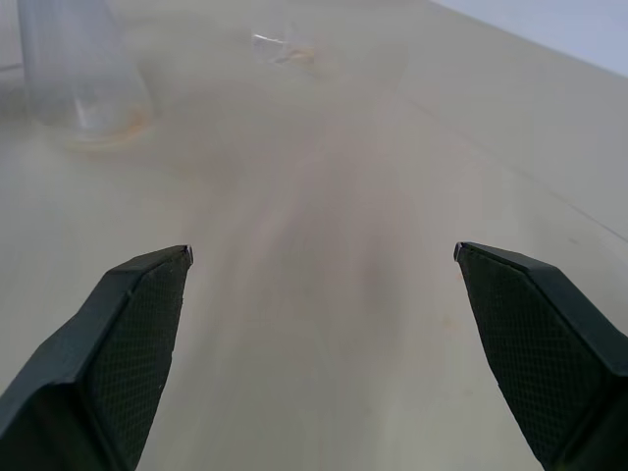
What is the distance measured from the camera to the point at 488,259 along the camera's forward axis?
3.45 inches

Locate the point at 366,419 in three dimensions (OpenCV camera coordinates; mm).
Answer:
(24, 77, 161)

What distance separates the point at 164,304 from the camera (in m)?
0.081

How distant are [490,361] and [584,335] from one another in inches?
1.11

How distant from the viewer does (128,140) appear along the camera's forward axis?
0.930ft

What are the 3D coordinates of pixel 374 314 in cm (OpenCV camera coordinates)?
(3.4, 4.2, 20.2)

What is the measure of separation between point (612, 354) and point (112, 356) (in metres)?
0.077

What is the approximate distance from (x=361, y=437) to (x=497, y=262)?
107 mm

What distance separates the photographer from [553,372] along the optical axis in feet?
0.213

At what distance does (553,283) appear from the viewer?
0.070 m

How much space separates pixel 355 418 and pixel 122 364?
0.123m

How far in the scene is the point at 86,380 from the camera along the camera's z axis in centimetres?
5.6

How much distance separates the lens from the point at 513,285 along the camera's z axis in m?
0.076

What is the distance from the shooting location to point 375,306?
8.12 inches

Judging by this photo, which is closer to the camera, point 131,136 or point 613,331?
point 613,331

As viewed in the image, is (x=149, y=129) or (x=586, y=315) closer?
(x=586, y=315)

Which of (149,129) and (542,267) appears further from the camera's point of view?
(149,129)
